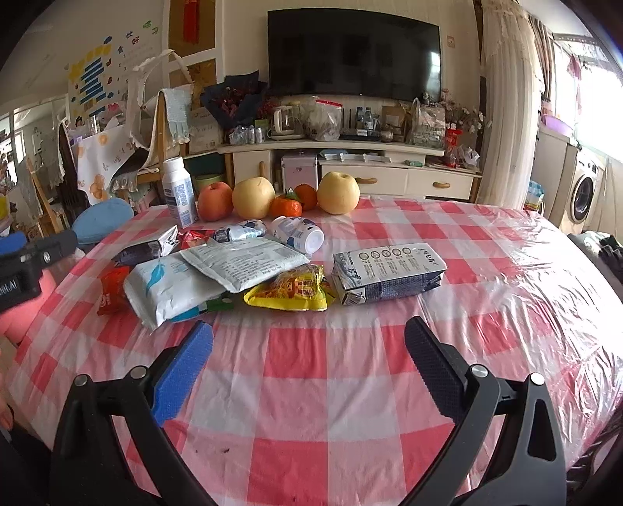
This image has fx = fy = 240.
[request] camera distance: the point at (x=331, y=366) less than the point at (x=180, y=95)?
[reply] yes
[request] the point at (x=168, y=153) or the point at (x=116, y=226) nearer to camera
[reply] the point at (x=116, y=226)
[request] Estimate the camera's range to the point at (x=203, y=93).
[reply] 120.8cm
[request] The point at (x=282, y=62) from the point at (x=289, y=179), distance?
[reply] 83.9cm
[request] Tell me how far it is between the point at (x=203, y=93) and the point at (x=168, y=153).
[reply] 47.0cm
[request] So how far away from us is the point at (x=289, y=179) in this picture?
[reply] 138.3cm
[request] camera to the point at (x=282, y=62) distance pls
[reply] 119.5cm
